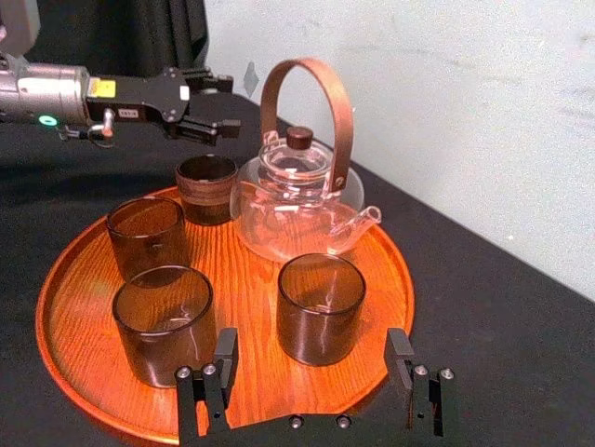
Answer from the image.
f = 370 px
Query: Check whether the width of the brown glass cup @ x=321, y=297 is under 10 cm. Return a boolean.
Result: True
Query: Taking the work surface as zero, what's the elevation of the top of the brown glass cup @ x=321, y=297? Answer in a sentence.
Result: Measured up from the work surface, the highest point of the brown glass cup @ x=321, y=297 is at 6.3 cm.
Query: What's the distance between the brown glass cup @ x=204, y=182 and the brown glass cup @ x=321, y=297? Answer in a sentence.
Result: A straight line from the brown glass cup @ x=204, y=182 to the brown glass cup @ x=321, y=297 would be 17.4 cm long.
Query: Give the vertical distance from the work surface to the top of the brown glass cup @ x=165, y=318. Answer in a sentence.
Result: The top of the brown glass cup @ x=165, y=318 is 6.5 cm above the work surface.
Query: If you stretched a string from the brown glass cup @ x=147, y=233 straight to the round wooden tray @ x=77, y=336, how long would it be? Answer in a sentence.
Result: The estimated distance from the round wooden tray @ x=77, y=336 to the brown glass cup @ x=147, y=233 is 11.5 cm.
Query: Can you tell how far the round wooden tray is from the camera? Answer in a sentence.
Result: In this image, the depth of the round wooden tray is roughly 28.5 cm.
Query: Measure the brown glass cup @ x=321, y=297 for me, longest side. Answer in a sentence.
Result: Measured end to end, the brown glass cup @ x=321, y=297 is approximately 8.5 cm.
